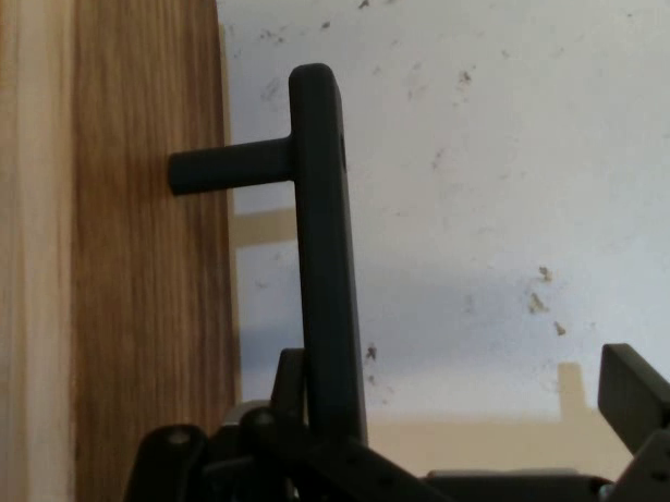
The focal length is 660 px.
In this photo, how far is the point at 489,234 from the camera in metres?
0.267

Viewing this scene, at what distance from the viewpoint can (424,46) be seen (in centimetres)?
29.1

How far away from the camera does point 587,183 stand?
26.2 centimetres

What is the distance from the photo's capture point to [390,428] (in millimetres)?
262

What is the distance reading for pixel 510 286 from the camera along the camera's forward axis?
261 mm

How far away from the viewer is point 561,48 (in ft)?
0.905

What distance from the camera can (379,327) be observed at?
0.271 meters

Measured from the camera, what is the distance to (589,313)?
0.828ft

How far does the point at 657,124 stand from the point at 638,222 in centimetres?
4.0

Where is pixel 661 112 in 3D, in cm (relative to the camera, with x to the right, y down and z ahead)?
(12.8, -5.4, 26.1)

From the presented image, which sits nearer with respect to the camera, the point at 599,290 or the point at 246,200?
the point at 599,290

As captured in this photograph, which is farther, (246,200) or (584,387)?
(246,200)

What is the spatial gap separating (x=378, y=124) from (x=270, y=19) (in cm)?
7.7

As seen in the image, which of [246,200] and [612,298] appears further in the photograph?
[246,200]

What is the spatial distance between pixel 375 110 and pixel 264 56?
6.2cm

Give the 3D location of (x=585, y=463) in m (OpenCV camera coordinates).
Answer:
(0.091, 0.077, 0.242)

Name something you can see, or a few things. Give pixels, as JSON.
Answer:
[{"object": "rigid black bar handle", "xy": [325, 262]}]

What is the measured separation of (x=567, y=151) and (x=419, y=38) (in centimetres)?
8.1
